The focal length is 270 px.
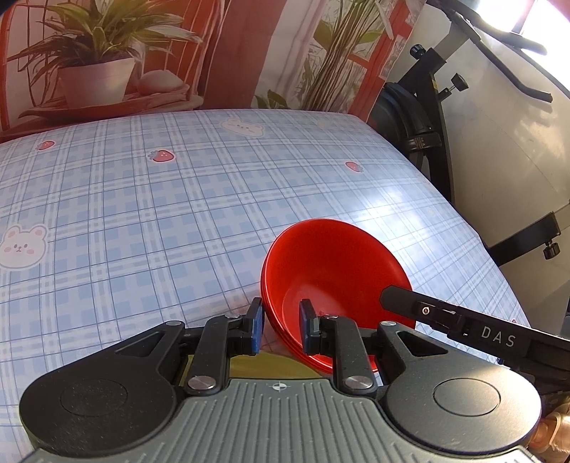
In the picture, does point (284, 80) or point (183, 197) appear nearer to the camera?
point (183, 197)

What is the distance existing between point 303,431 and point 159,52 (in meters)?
0.524

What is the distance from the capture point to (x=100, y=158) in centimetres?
25.2

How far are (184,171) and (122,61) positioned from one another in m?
0.284

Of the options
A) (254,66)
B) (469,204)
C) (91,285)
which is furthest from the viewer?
(469,204)

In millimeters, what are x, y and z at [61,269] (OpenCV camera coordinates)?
(-183, 24, 167)

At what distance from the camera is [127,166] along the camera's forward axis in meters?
0.258

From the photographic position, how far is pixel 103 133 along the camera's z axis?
0.283 m

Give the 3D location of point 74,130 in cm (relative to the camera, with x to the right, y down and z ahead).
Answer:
(-29.5, -15.7, 27.2)

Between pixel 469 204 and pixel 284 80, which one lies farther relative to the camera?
pixel 469 204

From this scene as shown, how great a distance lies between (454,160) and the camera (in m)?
0.854

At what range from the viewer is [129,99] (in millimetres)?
383

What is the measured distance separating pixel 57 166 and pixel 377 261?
0.358 meters

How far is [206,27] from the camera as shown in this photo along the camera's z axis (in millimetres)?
347

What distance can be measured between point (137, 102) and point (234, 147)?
0.258m

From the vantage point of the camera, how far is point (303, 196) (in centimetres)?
30.9

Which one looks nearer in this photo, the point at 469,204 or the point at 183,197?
the point at 183,197

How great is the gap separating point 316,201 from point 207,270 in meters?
0.156

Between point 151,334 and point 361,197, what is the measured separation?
31.9cm

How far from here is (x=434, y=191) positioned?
17.80 inches

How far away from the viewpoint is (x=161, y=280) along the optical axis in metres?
0.196

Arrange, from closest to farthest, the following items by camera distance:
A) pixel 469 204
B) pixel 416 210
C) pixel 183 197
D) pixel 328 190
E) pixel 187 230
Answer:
pixel 187 230, pixel 183 197, pixel 328 190, pixel 416 210, pixel 469 204

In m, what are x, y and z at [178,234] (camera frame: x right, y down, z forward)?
(-0.091, -0.006, 0.228)
